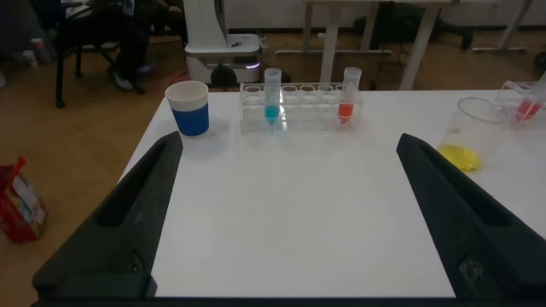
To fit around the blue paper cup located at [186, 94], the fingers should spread 6.3 centimetres.
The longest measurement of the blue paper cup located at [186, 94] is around 10.2 centimetres.
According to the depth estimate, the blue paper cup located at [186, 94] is 52.2 centimetres from the camera.
